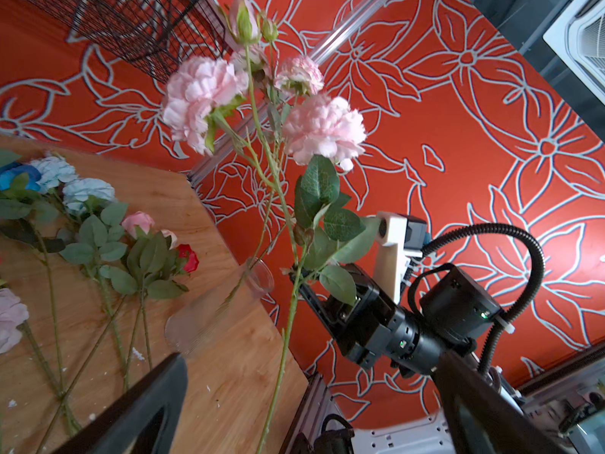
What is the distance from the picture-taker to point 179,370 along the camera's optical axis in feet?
0.30

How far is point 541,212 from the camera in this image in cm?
61.8

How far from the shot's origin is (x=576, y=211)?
1.958 feet

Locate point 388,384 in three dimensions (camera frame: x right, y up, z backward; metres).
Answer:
(0.251, -0.426, -0.748)

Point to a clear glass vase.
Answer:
(192, 331)

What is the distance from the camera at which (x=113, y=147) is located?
626 millimetres

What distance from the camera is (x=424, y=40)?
687 millimetres

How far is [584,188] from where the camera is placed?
59.0cm

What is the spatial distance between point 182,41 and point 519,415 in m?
0.67

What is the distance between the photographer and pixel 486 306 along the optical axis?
260 millimetres

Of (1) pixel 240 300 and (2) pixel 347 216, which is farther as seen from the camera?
(1) pixel 240 300

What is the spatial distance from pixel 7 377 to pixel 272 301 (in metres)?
0.60

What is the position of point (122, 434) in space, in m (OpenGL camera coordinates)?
(-0.045, -0.048, -0.067)

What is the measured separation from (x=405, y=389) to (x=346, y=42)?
0.97 metres

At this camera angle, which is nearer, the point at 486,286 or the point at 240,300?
the point at 240,300

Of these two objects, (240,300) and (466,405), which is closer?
(466,405)

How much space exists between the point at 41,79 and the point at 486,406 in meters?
0.67

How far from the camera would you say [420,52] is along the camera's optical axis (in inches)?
27.24
